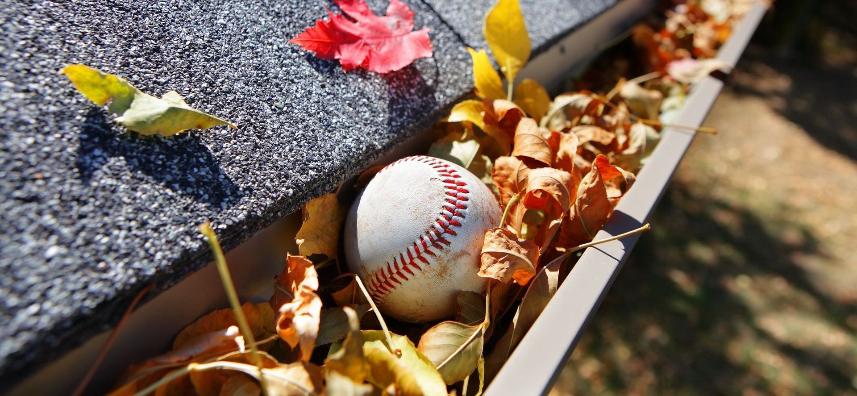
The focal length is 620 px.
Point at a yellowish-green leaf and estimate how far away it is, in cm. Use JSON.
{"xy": [139, 104], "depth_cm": 25.3}
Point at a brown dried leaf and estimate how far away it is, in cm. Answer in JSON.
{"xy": [525, 314], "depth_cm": 29.1}
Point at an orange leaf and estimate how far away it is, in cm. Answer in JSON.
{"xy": [298, 304], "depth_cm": 25.2}
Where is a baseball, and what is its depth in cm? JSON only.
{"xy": [420, 235], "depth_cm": 28.1}
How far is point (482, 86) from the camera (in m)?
0.364
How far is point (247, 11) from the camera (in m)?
0.329
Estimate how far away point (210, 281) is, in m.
0.277
